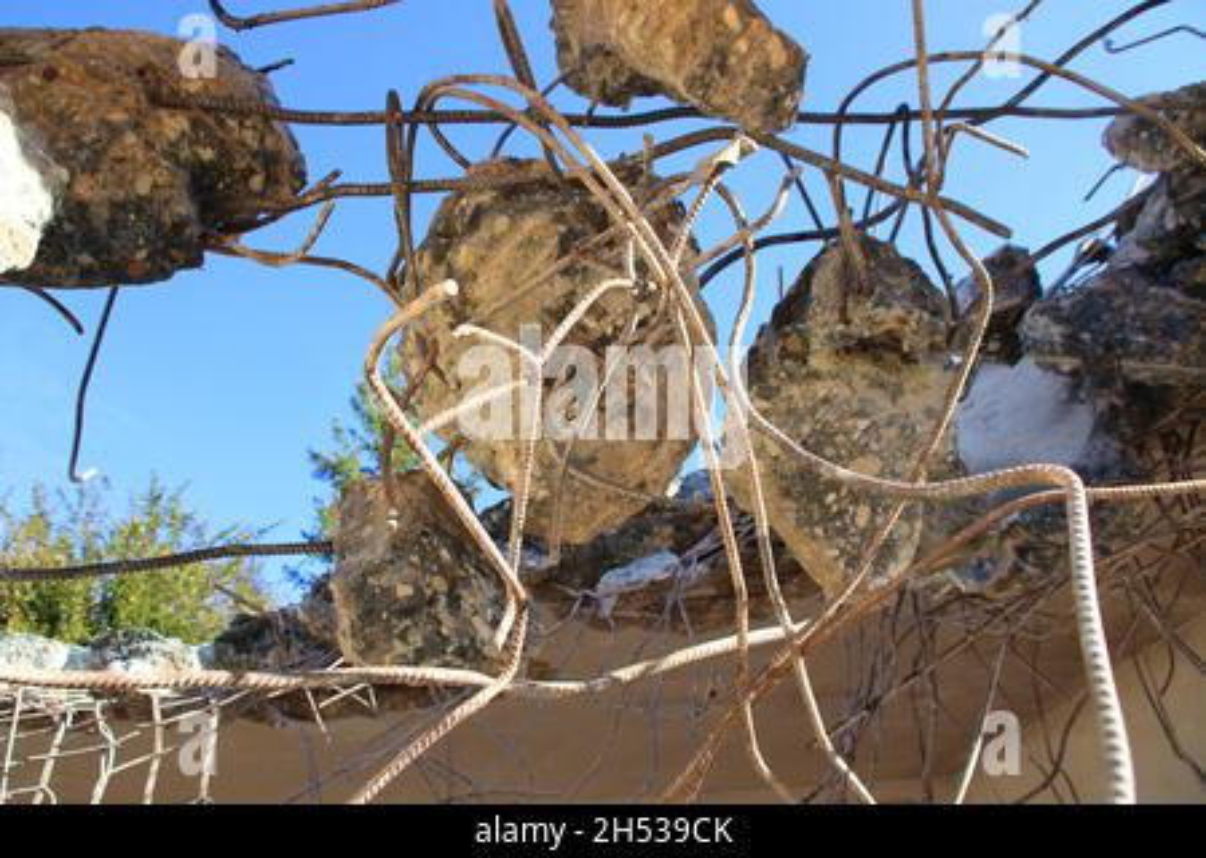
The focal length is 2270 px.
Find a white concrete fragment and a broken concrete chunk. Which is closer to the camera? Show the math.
White concrete fragment: pixel (1022, 419), depth ≈ 216.4 cm
Broken concrete chunk: pixel (529, 307), depth ≈ 175.1 cm
Depths: 175.1 < 216.4
Closer to the camera: broken concrete chunk
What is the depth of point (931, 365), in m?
1.801
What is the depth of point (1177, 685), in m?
2.519
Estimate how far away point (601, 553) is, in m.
2.375
